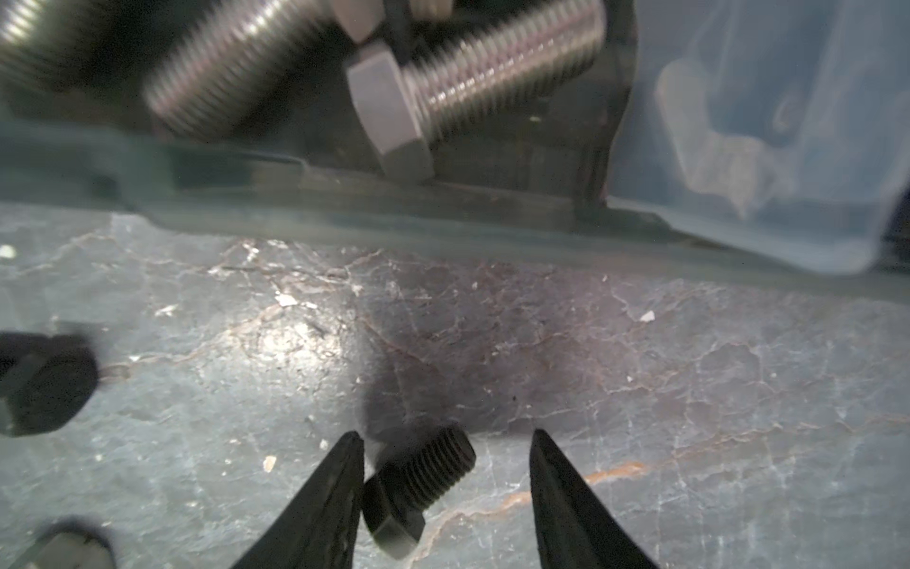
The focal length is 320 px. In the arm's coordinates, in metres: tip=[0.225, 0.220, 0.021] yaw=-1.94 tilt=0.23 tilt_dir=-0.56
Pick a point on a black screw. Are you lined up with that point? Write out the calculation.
Black screw: pixel (418, 484)
Spot straight below the gripper: (443, 438)
Gap right in the picture ≈ -0.009 m
Gap up in the picture ≈ -0.011 m
Picture right, in the arm's axes = (cos(yaw), sin(yaw)) = (cos(-1.94), sin(-1.94)) = (-0.361, -0.933)
Picture up, in the arm's axes = (-sin(yaw), cos(yaw)) = (0.933, -0.361)
Move = gap right × picture right + gap up × picture up = -0.009 × (-0.361, -0.933) + (-0.011) × (0.933, -0.361) = (-0.007, 0.012) m
New position = tip + move = (0.225, 0.220) + (-0.007, 0.012) = (0.218, 0.232) m
Length of the move = √((-0.007)² + 0.012²) = 0.014 m
Lined up (within 0.02 m)? 0.014 < 0.02, so yes
